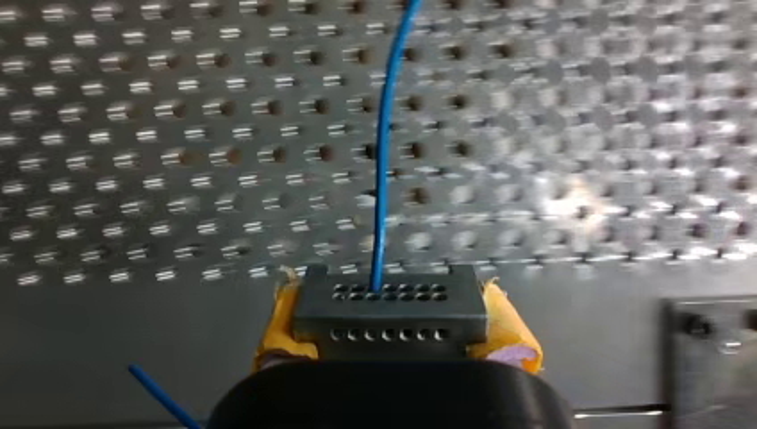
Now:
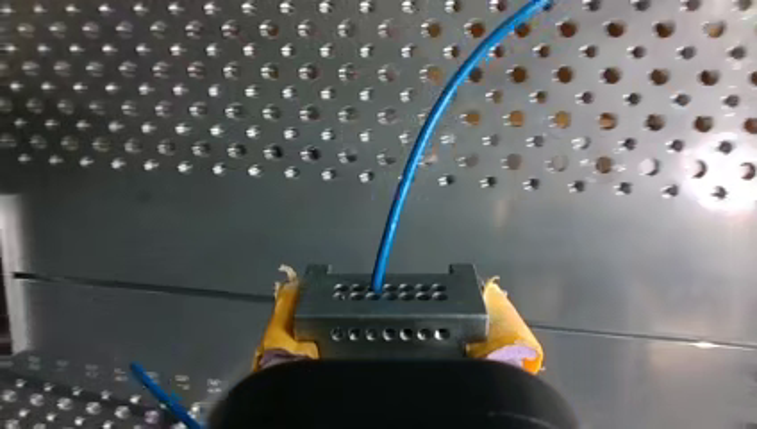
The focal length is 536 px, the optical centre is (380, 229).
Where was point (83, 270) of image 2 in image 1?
out of view
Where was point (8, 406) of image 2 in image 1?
out of view
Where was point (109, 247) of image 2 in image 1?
out of view
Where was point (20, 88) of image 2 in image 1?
out of view
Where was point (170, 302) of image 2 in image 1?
out of view
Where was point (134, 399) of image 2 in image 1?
out of view
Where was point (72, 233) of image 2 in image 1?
out of view
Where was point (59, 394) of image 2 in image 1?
out of view
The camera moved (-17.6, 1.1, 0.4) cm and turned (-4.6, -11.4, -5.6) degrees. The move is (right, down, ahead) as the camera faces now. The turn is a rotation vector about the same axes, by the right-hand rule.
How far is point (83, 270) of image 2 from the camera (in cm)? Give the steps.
Match in image 1: out of view, so can't triangulate
Depth by eye ≈ 31.2 cm
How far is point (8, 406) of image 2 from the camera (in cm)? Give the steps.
Match in image 1: out of view, so can't triangulate
Depth by eye ≈ 34.1 cm
